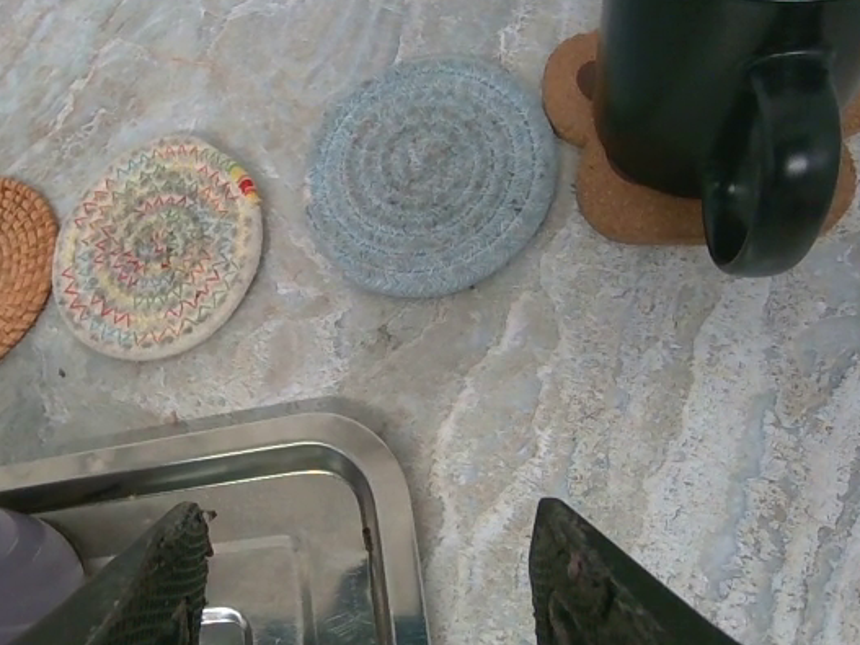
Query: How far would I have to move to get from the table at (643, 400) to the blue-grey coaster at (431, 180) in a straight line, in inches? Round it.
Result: 4
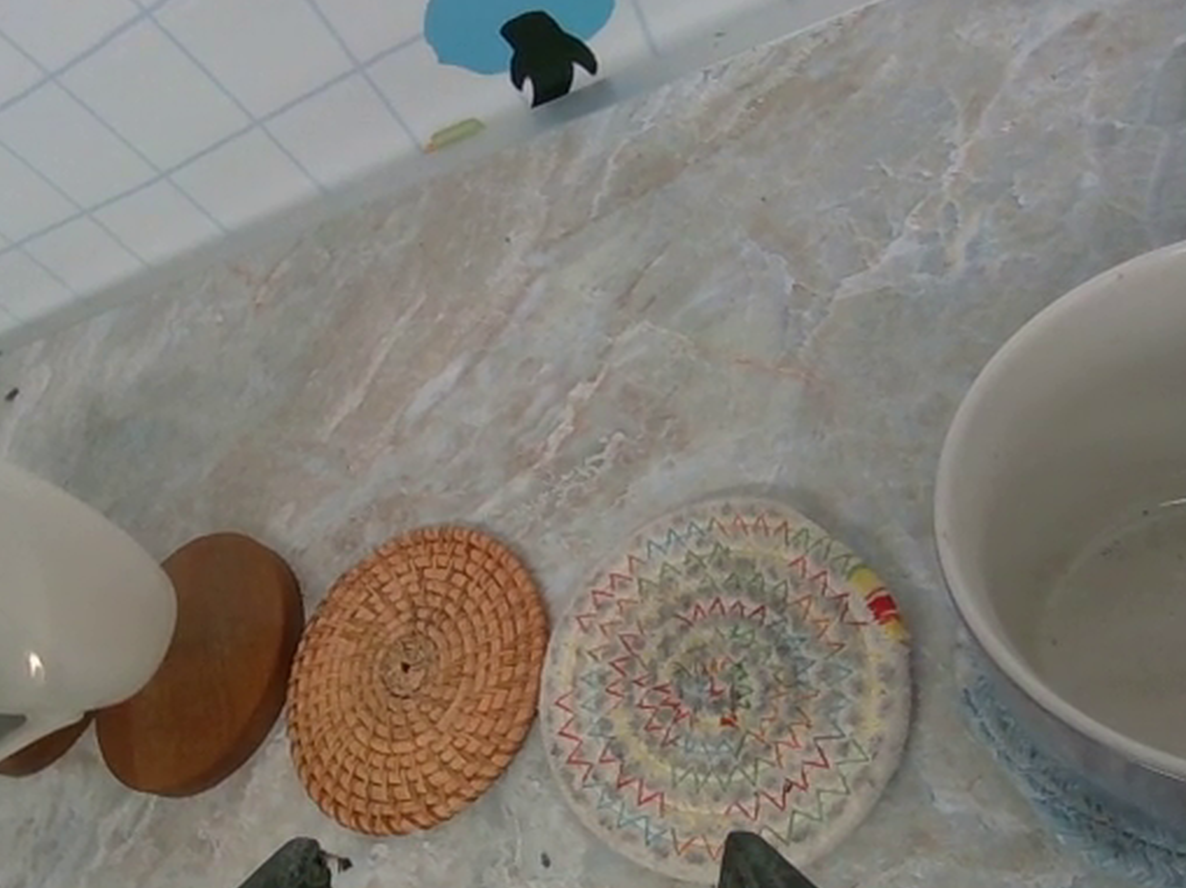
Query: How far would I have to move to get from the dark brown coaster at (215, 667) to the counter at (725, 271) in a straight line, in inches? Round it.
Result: 9
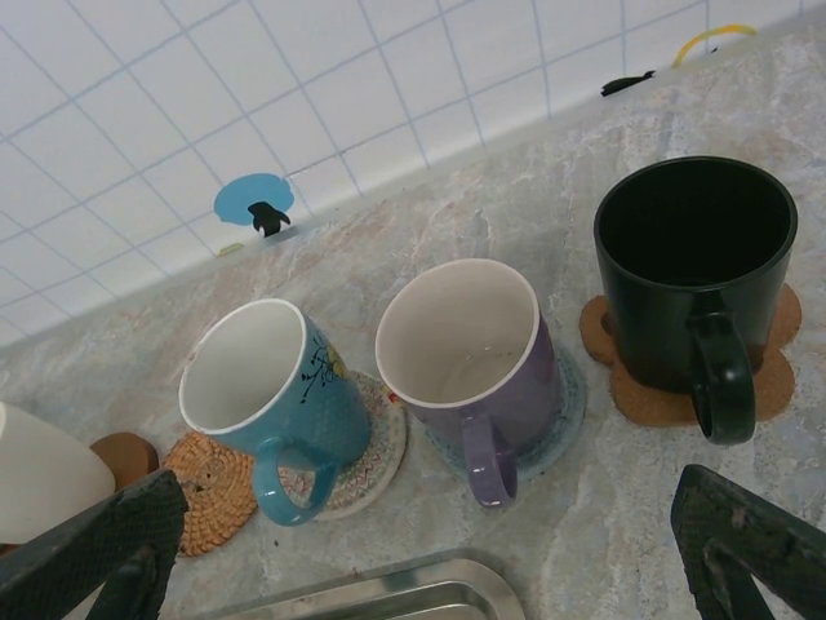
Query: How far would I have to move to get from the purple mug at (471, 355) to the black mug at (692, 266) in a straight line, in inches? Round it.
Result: 6
